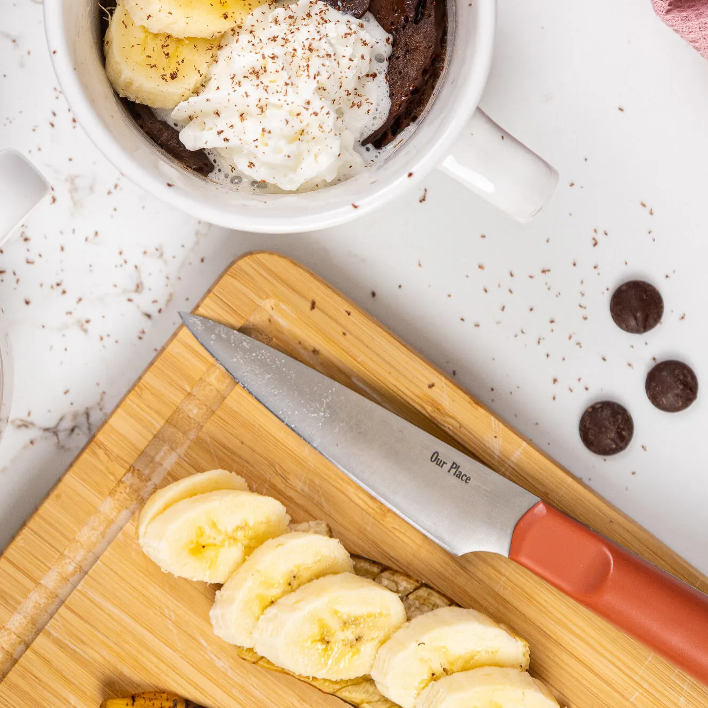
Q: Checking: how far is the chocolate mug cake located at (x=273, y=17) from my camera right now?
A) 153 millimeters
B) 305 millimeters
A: B
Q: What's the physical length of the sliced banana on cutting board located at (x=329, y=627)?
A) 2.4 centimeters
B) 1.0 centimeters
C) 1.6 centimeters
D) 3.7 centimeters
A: D
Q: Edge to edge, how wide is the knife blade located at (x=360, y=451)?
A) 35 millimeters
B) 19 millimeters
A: B
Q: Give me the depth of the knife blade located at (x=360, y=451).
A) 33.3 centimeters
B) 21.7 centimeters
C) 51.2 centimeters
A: A
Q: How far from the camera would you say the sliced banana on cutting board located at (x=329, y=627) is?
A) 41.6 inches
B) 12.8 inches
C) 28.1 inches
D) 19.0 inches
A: B
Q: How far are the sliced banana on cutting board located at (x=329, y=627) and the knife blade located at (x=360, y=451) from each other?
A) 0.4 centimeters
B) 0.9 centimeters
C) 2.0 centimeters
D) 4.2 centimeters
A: D
